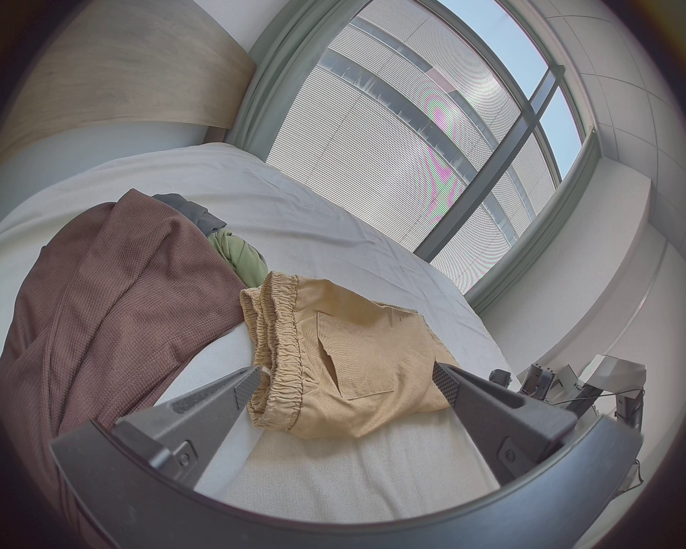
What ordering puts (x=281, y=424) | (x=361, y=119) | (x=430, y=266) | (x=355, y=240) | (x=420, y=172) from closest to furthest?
(x=281, y=424), (x=355, y=240), (x=361, y=119), (x=420, y=172), (x=430, y=266)

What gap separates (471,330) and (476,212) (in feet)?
3.294

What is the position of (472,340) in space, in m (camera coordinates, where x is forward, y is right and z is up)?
(0.670, 0.556, -0.281)

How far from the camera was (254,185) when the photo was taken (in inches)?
21.79

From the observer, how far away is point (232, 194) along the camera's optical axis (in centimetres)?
42.3

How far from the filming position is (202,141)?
62.8 centimetres

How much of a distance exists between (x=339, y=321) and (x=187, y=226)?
24.2 centimetres

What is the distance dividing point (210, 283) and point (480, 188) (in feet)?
5.413

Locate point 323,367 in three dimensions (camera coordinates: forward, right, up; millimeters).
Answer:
(185, -21, -99)

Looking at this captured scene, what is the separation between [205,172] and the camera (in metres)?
0.426

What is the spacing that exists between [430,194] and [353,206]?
1.946 ft

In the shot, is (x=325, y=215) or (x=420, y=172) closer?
(x=325, y=215)

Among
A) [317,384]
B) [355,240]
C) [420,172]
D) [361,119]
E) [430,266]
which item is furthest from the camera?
[430,266]

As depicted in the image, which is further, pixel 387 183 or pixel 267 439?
pixel 387 183

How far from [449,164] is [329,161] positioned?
86.0 cm

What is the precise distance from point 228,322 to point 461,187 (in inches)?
64.83

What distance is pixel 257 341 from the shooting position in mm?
167

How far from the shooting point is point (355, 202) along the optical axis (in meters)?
1.194

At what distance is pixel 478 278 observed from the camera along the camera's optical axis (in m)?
1.625

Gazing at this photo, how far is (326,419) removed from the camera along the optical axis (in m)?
0.139

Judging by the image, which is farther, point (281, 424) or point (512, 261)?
point (512, 261)

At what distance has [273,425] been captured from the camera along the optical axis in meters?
0.120

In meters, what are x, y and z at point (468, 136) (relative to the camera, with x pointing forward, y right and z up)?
(0.979, 0.911, 1.007)
